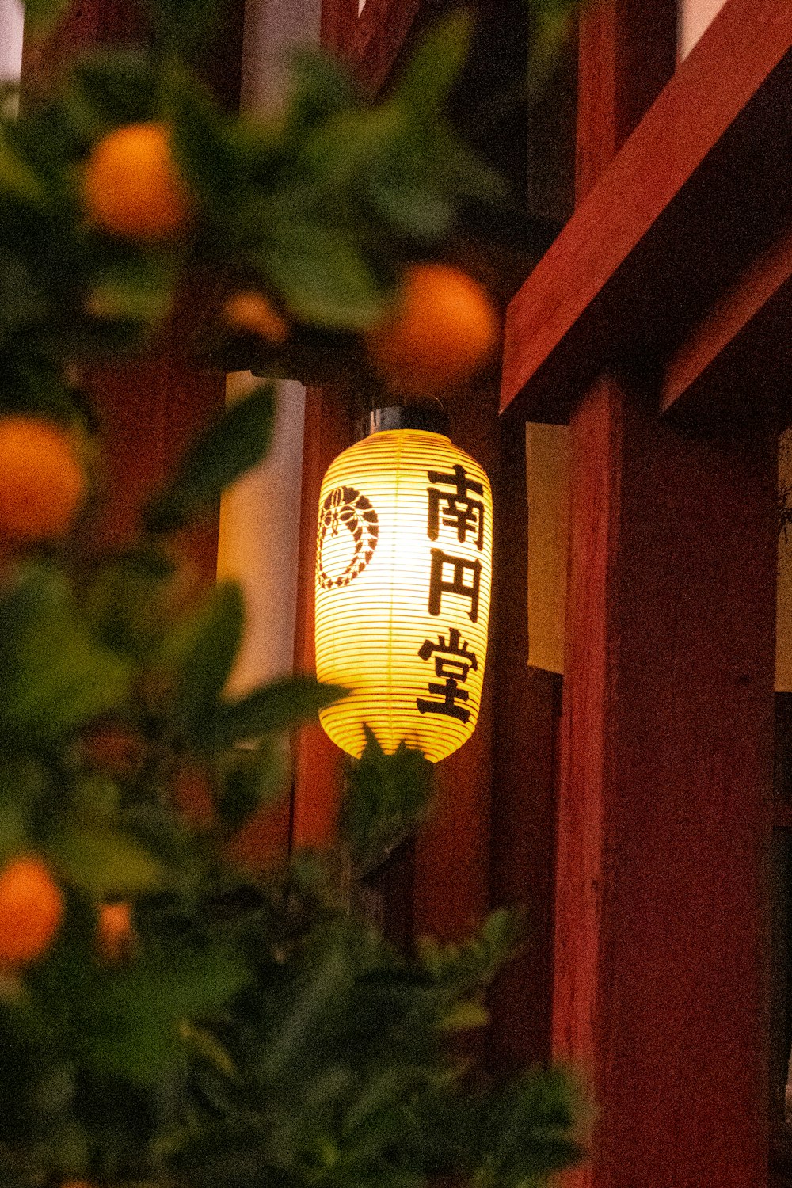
[INFO] the illuminated lantern at [404, 591] long side: 0.5 meters
[INFO] the green leaf at [154, 1009] longest visible dimension: 0.1 meters
[INFO] the black lantern cap at [409, 418] major axis length: 0.1 meters
[INFO] the illuminated lantern at [404, 591] distance from lens: 2.6 meters
[INFO] measured depth of the green leaf at [154, 1009]: 1.1 meters
